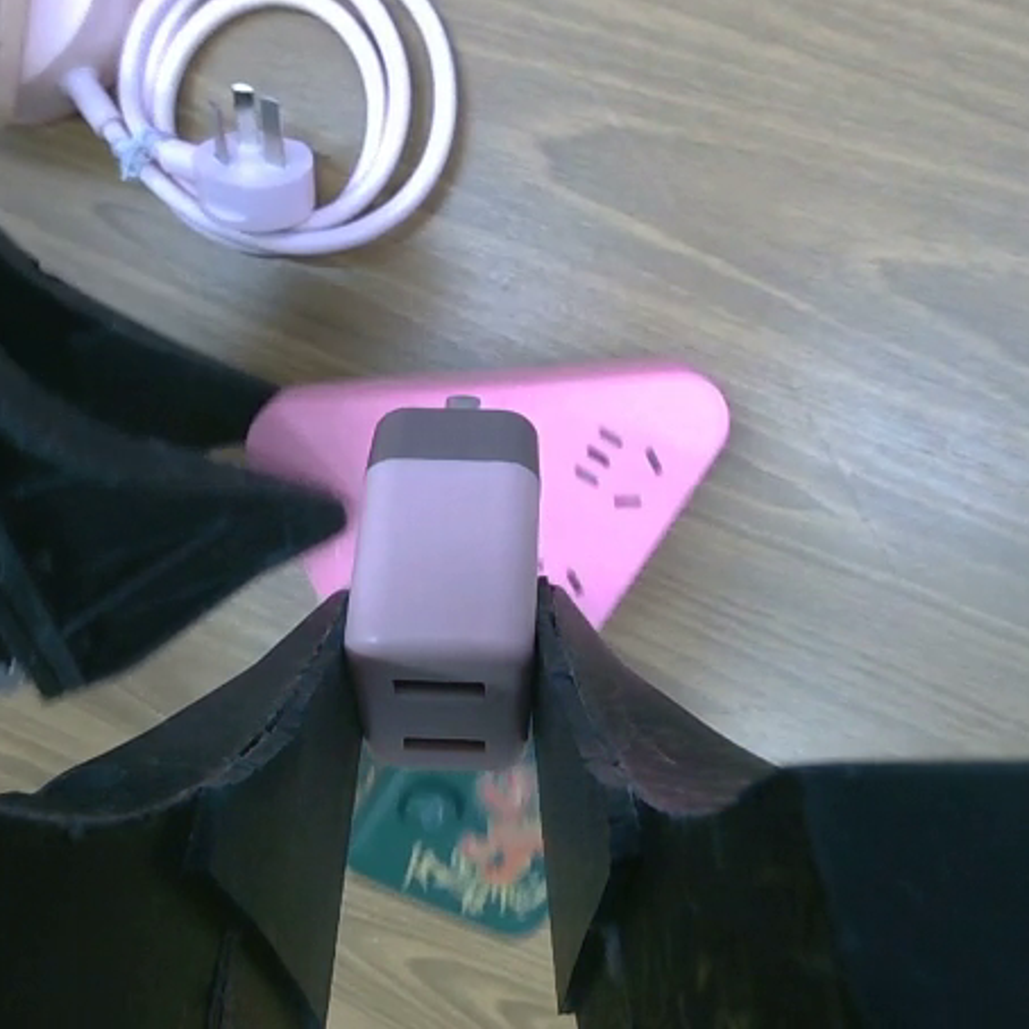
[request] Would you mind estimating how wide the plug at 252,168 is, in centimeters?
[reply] 3.8cm or so.
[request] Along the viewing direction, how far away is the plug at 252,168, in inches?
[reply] About 10.8in from the camera.
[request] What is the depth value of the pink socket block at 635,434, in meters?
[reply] I'd say 0.256m.
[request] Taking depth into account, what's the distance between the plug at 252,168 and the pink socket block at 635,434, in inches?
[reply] approx 5.6in
